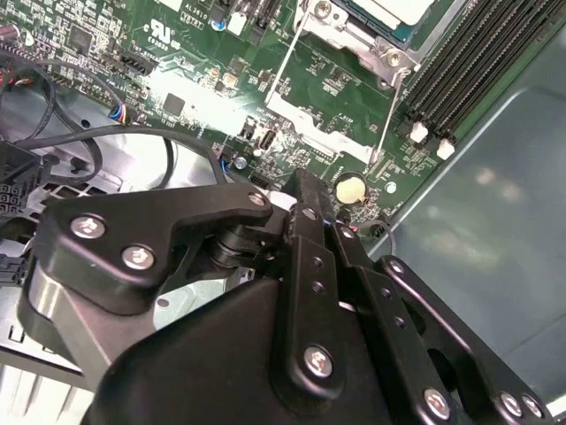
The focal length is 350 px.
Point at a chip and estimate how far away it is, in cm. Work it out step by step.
Location: (80, 39)
Endpoints: (76, 51), (82, 29)
Apparent size = √((82 - 76)² + (51 - 29)²) = 23 px
Physical size ≈ 1.2 cm
Depth = focal length × physical size / apparent size = 350 × 1.2 / 23 = 18.3 cm
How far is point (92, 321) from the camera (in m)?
0.06
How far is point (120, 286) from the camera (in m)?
0.06
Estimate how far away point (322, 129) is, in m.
0.22
